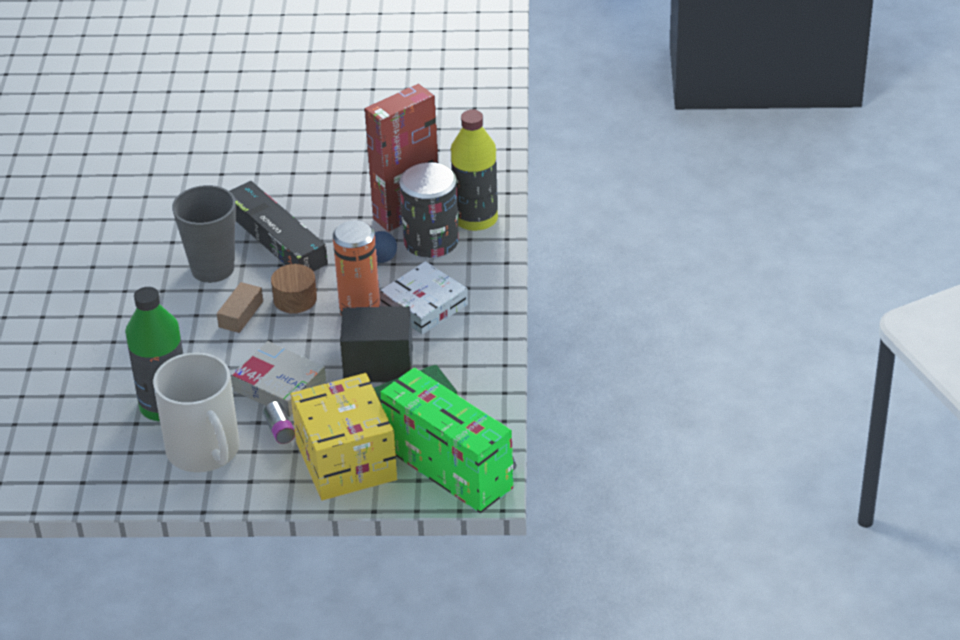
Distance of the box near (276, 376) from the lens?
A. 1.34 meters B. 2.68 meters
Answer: B
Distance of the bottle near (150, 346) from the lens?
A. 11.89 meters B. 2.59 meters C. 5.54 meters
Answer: B
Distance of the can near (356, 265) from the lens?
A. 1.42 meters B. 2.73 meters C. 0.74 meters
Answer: B
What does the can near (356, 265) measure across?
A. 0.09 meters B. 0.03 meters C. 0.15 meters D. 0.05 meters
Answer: D
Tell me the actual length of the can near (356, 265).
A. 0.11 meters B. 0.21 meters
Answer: A
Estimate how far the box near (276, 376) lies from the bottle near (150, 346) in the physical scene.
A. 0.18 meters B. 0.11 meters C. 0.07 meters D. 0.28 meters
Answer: A
